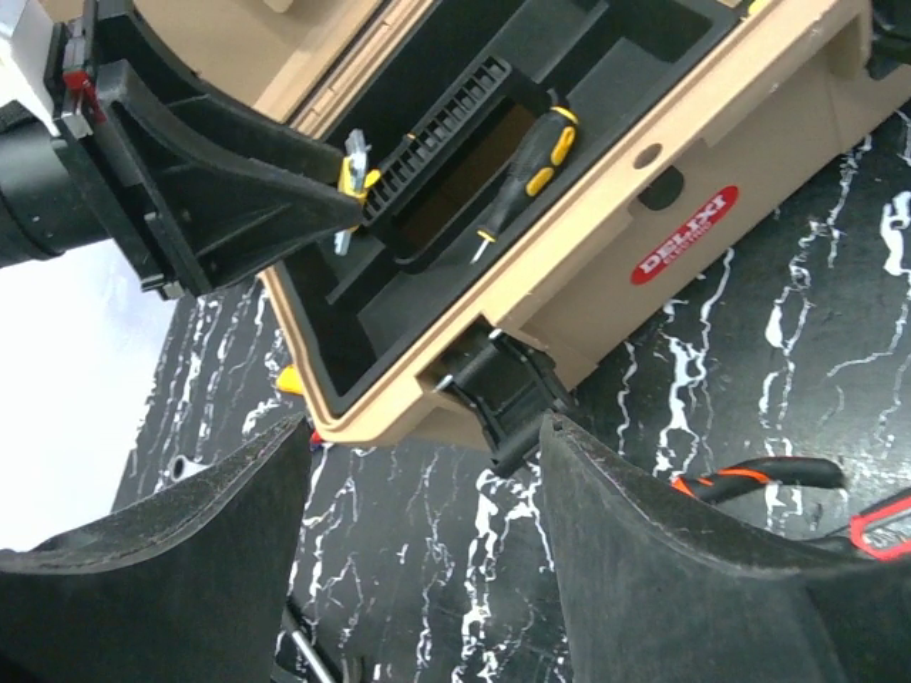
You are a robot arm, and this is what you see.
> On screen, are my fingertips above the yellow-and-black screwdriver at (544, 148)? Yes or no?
No.
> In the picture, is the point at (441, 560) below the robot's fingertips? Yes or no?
Yes.
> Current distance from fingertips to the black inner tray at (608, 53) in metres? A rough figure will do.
My estimate: 0.31 meters.
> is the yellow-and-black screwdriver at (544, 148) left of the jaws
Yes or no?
no
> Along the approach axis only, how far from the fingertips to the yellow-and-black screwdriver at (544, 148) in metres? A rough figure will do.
0.23 meters ahead.
